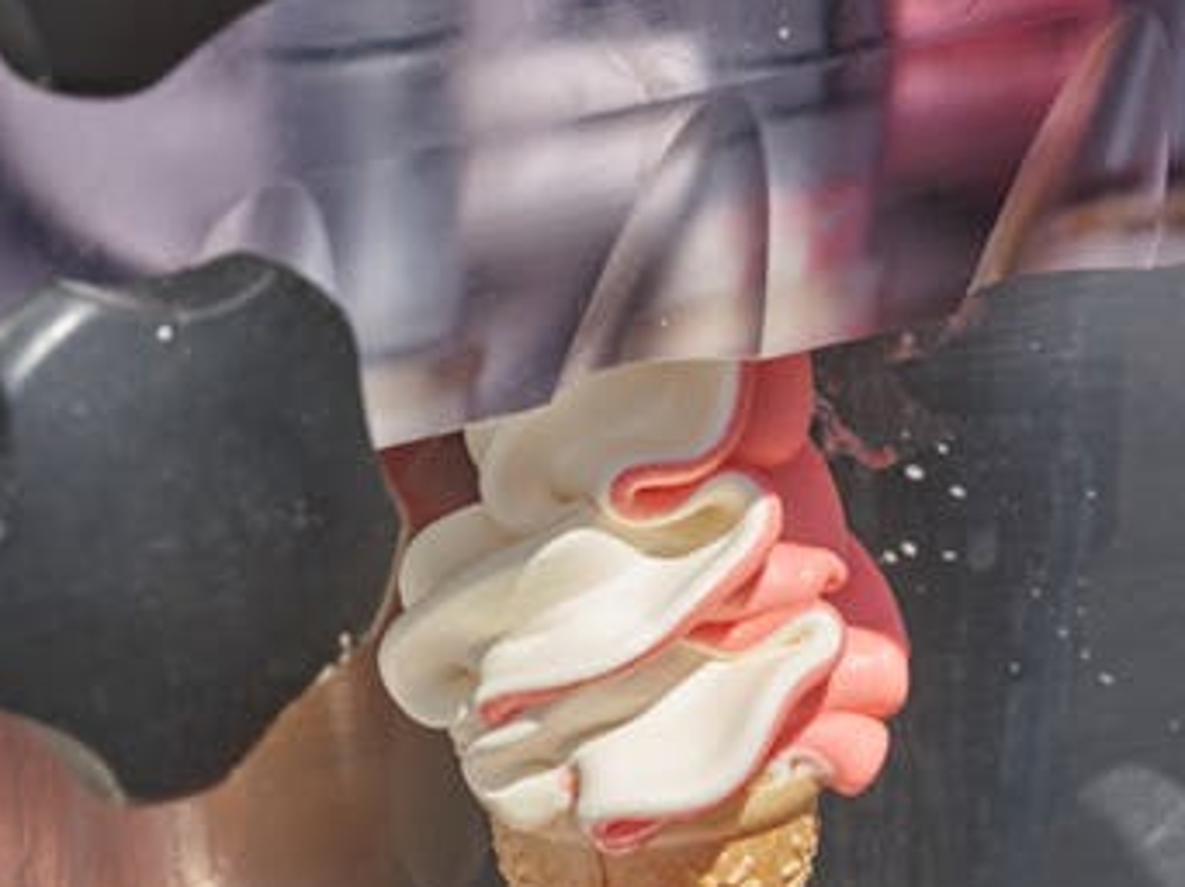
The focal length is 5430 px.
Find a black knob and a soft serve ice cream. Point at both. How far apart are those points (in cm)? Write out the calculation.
Black knob: at (154, 521), depth ≈ 65.3 cm
Soft serve ice cream: at (660, 718), depth ≈ 78.9 cm
Difference across the image ≈ 6.4 cm
Depth difference = 78.9 − 65.3 = 13.6 cm
Straight-line distance = √(difference across the image² + depth difference²) = √(6.4² + 13.6²) = 15.0 cm
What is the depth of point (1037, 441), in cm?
93.0
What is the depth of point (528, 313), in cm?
71.8
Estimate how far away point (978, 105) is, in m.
0.749
